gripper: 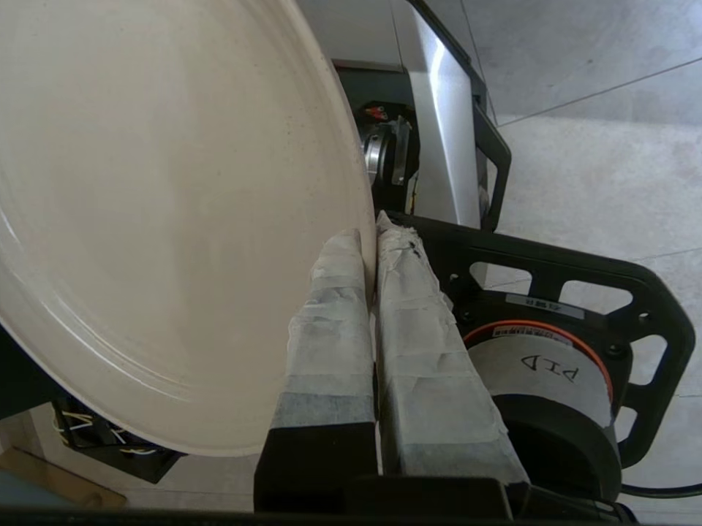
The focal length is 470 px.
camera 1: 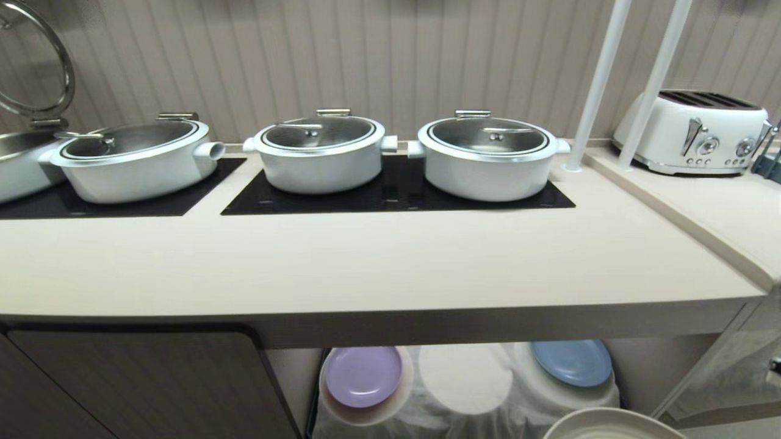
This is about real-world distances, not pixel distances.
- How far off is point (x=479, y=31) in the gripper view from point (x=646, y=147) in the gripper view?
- 36.4 centimeters.
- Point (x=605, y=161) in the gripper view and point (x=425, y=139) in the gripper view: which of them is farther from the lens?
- Point (x=605, y=161) in the gripper view.
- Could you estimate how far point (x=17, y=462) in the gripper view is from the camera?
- 220.4 centimeters.
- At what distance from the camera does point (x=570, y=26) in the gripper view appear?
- 82.0 centimeters.
